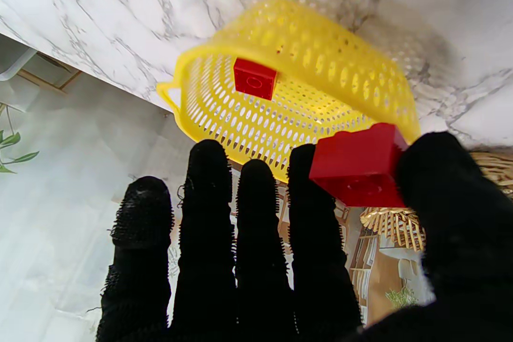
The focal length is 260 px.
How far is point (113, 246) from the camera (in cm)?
52.2
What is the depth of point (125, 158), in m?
0.57
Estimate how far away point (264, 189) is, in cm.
11.0
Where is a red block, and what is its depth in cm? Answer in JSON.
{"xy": [357, 163], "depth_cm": 8.5}
